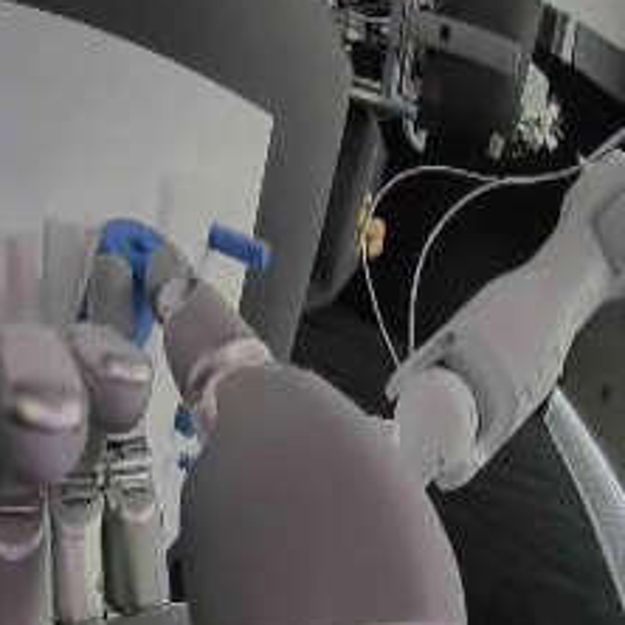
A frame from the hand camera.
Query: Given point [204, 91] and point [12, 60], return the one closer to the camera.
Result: Point [12, 60] is closest.
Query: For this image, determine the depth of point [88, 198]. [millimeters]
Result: About 148 mm.
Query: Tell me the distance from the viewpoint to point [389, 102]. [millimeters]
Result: 1148 mm.
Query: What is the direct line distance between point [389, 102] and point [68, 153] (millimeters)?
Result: Best guess: 1167 mm.
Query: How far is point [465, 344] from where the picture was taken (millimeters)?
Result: 366 mm, roughly.
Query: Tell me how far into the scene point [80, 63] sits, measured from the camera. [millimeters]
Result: 126 mm.
